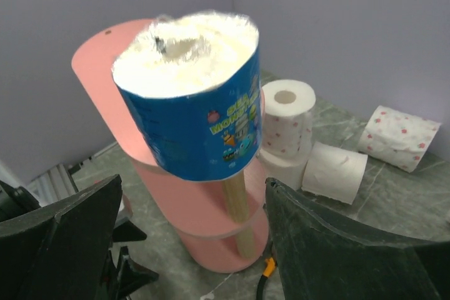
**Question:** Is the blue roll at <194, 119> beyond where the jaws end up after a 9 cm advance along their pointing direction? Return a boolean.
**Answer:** false

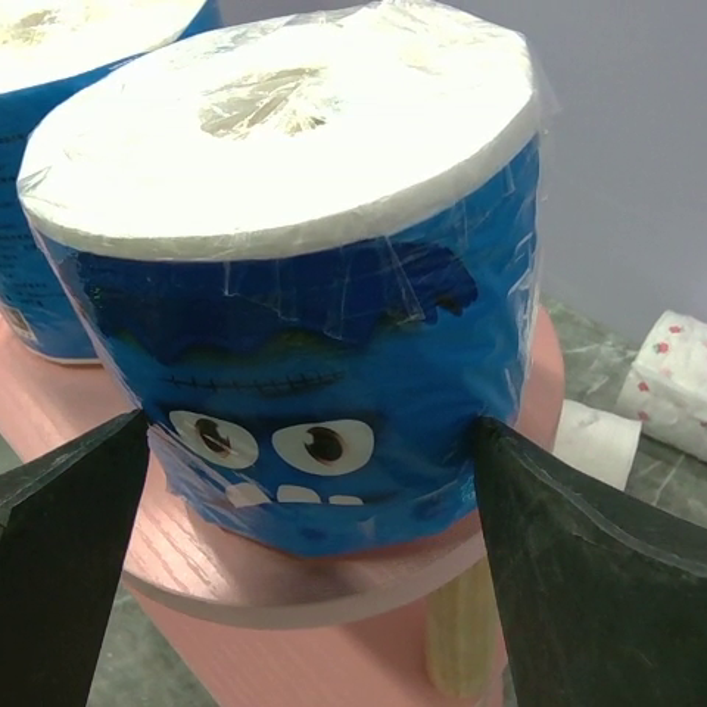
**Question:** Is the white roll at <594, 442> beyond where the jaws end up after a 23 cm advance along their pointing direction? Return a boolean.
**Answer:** false

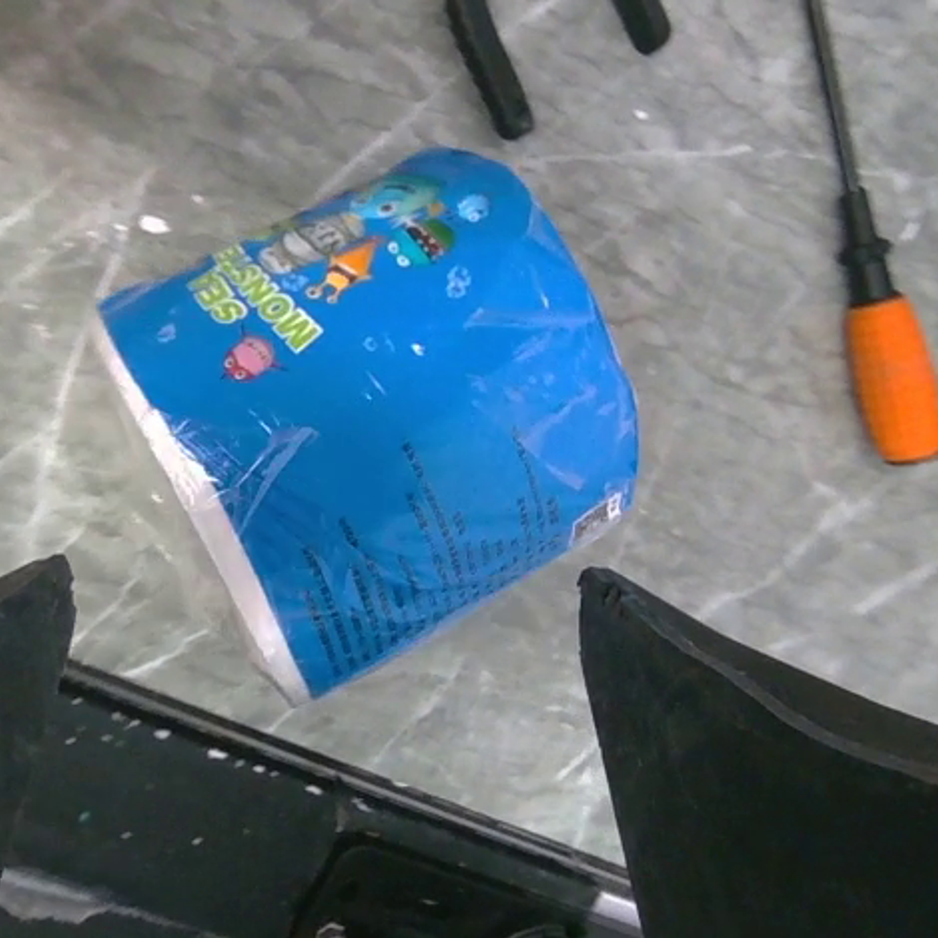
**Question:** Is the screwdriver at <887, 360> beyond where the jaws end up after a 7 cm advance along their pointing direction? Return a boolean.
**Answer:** true

